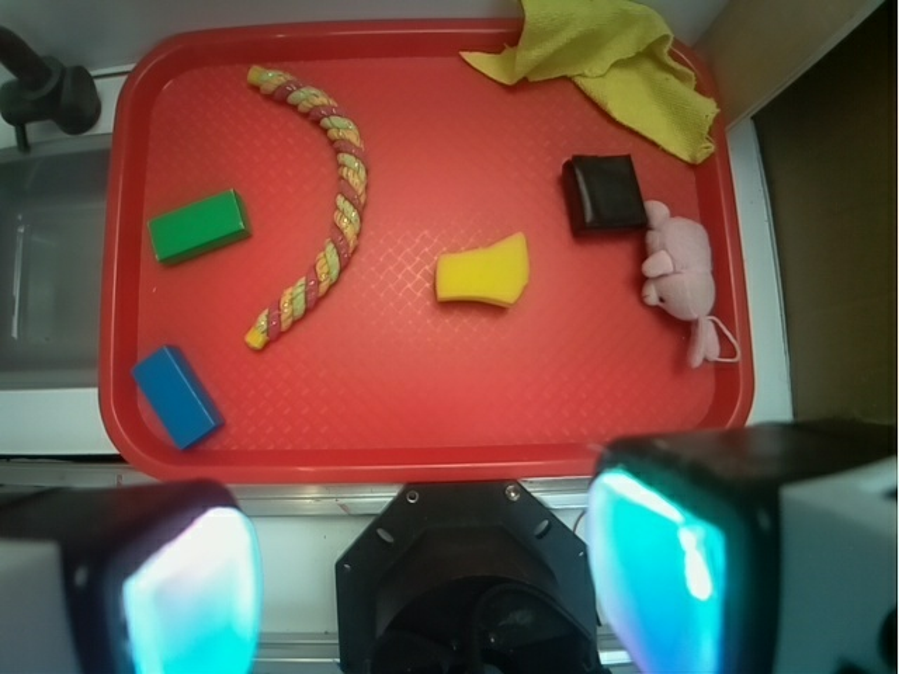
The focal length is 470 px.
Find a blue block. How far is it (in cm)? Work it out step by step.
Pixel: (170, 385)
Endpoints: (151, 356), (203, 436)
Apparent size = sqrt((203 - 151)^2 + (436 - 356)^2) = 95 px
True size ≈ 6.1 cm
Depth = focal length * true size / apparent size = 470 * 6.1 / 95 = 30.2 cm
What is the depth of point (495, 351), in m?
0.30
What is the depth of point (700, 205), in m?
0.32
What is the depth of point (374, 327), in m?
0.30
